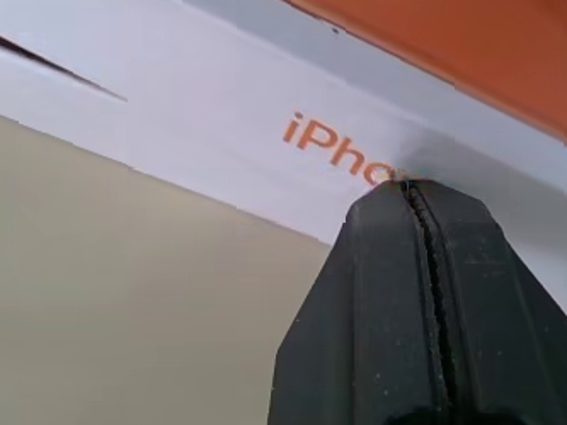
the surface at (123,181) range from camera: 13 centimetres.
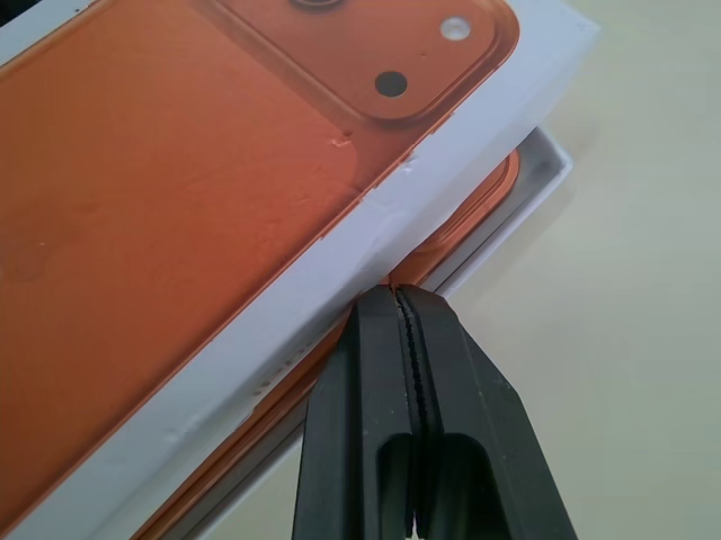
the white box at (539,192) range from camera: 12 centimetres.
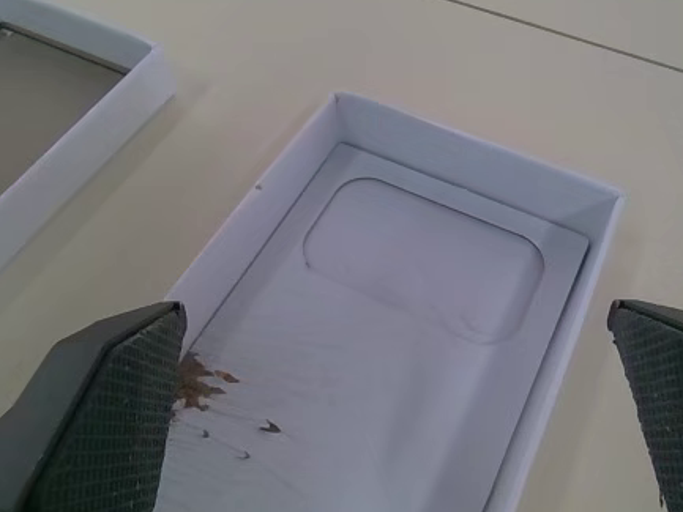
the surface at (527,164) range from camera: 20 centimetres.
